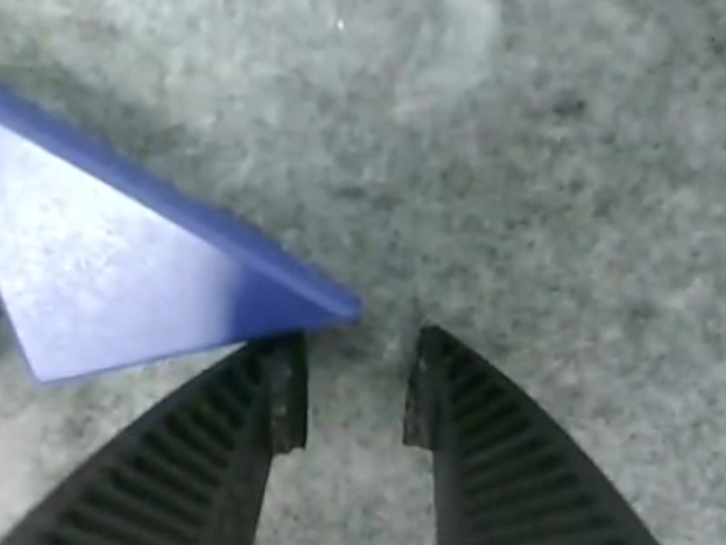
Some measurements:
sensor-to-purple triangle @ column 95, row 247 distance:
106 mm
depth of point column 346, row 396:
124 mm
point column 470, row 247 z-depth:
117 mm
